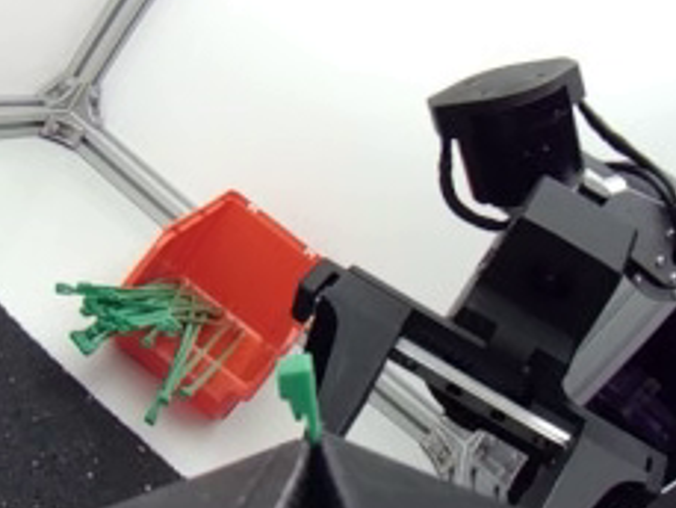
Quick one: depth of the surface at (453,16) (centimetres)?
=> 74.9 cm
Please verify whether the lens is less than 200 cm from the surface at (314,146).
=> yes
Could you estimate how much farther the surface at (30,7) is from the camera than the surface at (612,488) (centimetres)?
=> 44.0 cm
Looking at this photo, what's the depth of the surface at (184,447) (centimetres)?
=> 53.4 cm
